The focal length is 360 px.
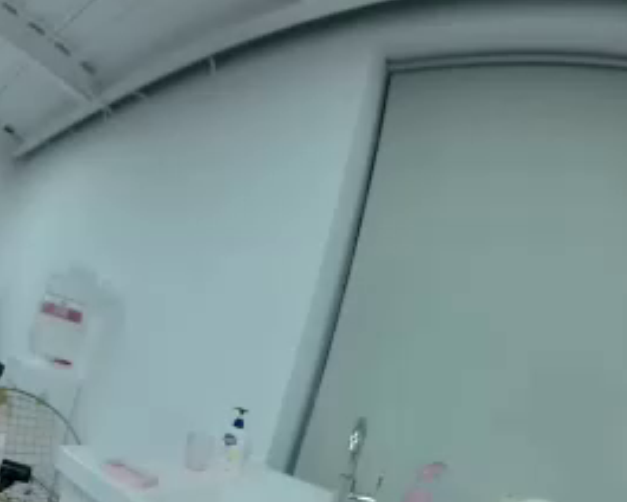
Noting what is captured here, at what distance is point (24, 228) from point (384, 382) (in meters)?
3.282

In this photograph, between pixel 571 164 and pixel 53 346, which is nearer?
pixel 571 164

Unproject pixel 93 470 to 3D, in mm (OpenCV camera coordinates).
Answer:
(-417, 405, 512)

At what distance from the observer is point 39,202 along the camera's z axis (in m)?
2.697

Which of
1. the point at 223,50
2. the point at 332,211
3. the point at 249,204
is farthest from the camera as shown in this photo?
the point at 223,50

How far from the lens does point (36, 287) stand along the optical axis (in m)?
2.045

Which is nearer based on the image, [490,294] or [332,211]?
[490,294]

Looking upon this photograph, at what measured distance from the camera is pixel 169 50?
7.436ft

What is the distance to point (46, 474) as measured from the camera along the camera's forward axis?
3.800 feet

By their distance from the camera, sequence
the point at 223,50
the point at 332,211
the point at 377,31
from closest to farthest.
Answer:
1. the point at 332,211
2. the point at 377,31
3. the point at 223,50

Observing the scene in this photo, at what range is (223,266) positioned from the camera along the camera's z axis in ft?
4.361

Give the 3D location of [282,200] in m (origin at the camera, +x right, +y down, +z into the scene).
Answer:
(-0.112, -0.193, 1.354)

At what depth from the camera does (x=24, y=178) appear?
3.272 meters

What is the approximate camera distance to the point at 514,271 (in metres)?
1.061

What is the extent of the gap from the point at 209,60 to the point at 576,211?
7.186ft

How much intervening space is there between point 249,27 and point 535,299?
181.2 centimetres

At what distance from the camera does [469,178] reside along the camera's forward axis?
126.9 cm

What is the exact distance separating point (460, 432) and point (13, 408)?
173.3 cm

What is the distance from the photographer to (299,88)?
5.394ft

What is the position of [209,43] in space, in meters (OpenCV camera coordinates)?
(-0.553, -1.206, 1.926)

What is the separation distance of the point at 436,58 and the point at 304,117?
2.201 ft

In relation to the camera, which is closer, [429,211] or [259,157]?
[429,211]

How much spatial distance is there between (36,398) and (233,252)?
1.072m
